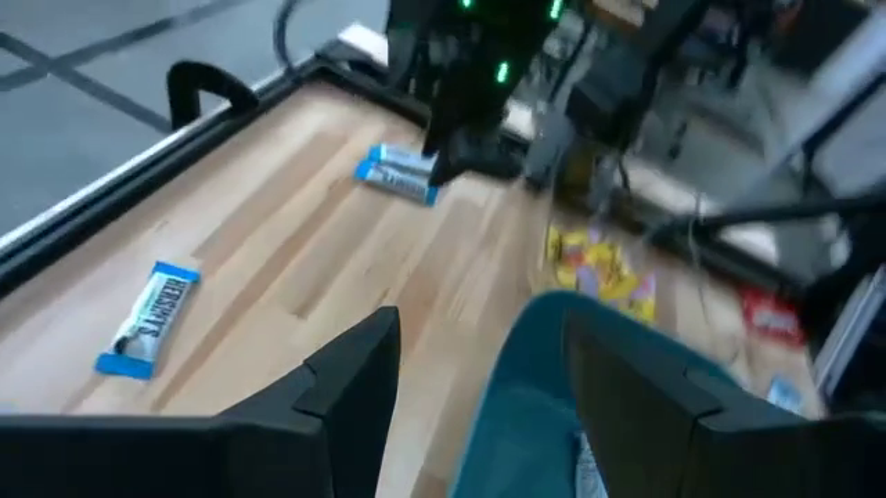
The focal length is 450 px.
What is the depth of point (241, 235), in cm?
40.8
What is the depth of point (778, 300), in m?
0.590
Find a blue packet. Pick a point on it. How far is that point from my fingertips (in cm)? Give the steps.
Where the fingertips would meet: pixel (487, 331), depth ≈ 11.0 cm
Blue packet: pixel (128, 360), depth ≈ 30.9 cm
Ahead = object depth − fingertip depth = 30.9 − 11.0 = 19.9 cm
Right of the fingertips ≈ -23.1 cm
Down from the fingertips ≈ 5.6 cm
Total distance = √(ahead² + right² + down²) = √(19.9² + (-23.1)² + 5.6²) = 31.0 cm
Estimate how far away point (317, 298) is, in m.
0.393
